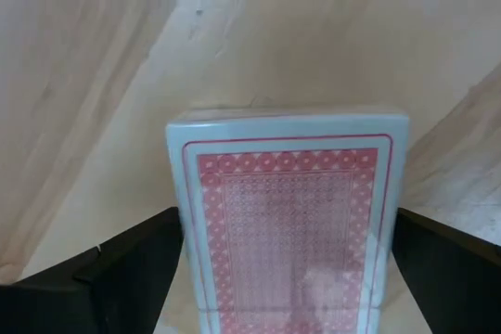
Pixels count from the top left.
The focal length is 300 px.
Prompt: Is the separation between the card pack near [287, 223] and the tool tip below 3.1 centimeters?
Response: Yes.

